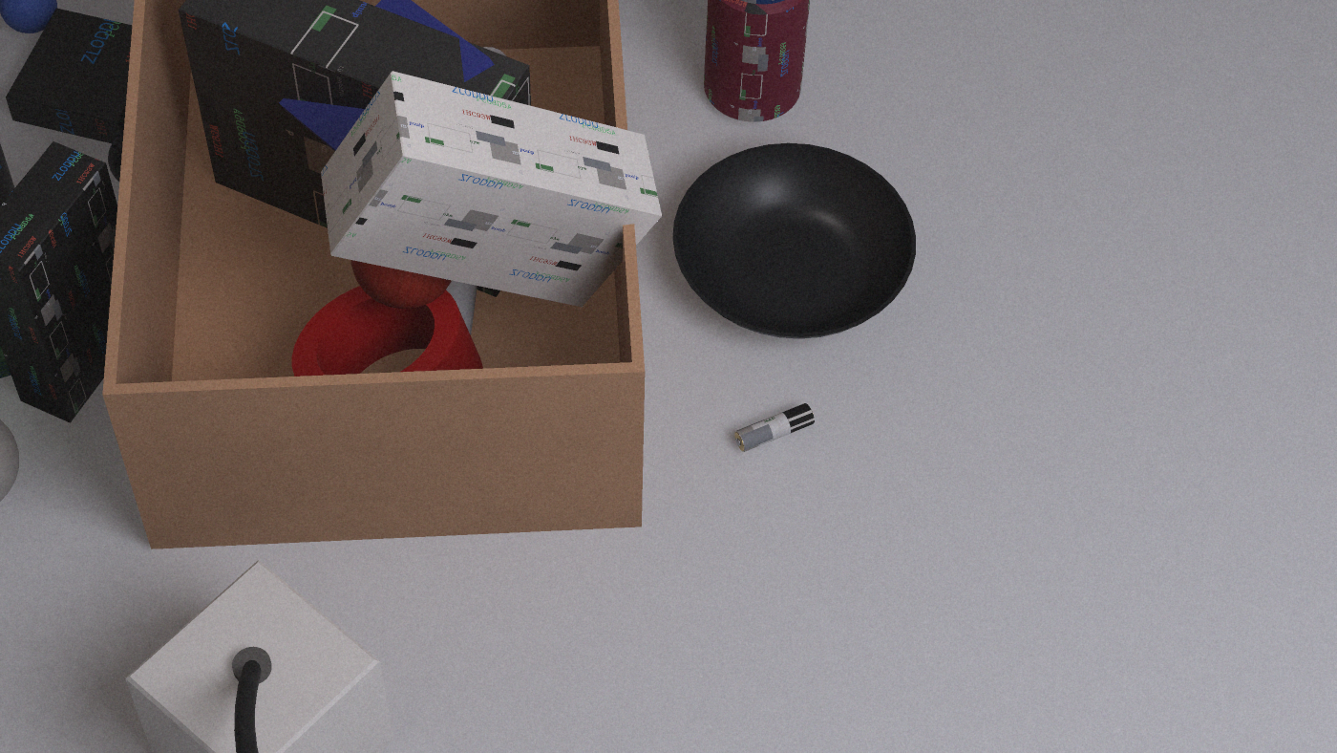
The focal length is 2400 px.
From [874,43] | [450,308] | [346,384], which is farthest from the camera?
[874,43]

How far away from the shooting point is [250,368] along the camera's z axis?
1.54 meters

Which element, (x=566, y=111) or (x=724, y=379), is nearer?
(x=724, y=379)

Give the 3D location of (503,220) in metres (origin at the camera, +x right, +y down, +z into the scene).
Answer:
(-0.094, -0.089, 1.377)

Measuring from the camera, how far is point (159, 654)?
4.308 ft

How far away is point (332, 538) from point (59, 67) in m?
0.42

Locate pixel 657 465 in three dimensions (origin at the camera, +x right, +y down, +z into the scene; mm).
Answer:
(-7, 56, 1509)

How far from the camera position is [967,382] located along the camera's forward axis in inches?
60.99

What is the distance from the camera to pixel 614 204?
4.538 ft

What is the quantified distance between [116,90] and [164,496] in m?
0.35

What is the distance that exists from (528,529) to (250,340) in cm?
23.1

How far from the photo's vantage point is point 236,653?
131.4 cm

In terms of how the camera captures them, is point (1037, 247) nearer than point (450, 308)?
No

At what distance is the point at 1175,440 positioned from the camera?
1528 mm

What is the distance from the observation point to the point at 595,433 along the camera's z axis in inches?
54.82

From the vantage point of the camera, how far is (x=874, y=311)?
153.4 centimetres

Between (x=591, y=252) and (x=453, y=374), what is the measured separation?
13.0 centimetres
